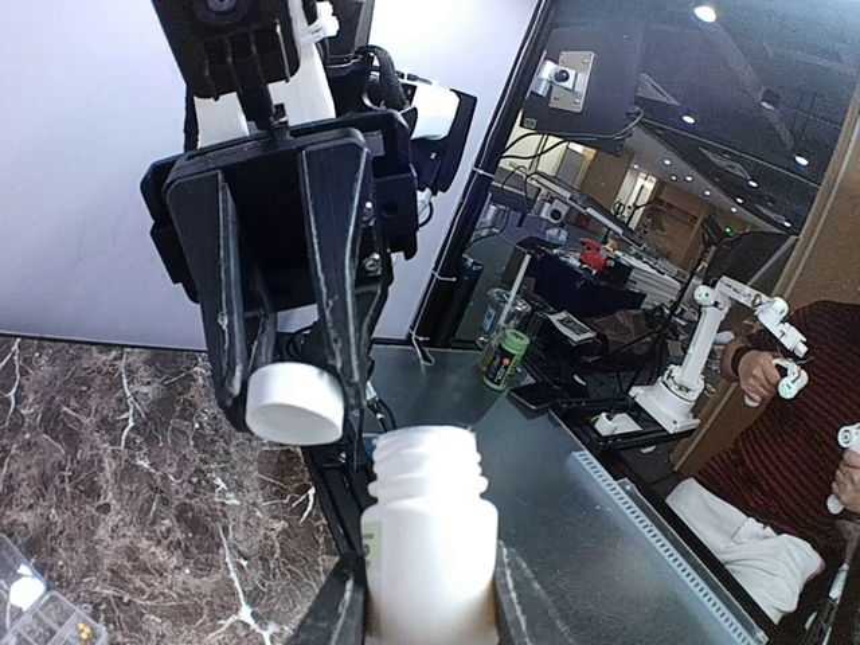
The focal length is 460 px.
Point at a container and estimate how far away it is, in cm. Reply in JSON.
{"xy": [508, 355], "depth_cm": 82.8}
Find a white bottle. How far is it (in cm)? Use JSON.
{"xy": [432, 530], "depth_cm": 7.9}
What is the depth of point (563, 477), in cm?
68.1
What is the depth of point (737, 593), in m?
0.522
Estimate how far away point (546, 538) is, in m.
0.547
